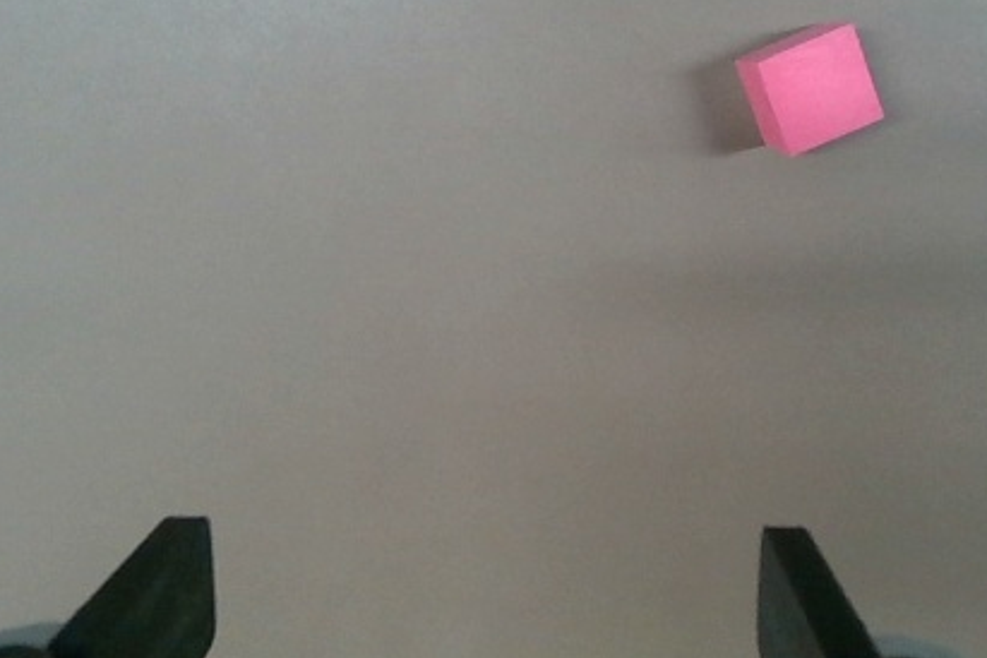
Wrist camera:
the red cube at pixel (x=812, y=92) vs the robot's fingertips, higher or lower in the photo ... Higher.
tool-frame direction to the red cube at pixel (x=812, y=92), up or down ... Up.
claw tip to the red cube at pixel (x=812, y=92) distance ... 43cm.
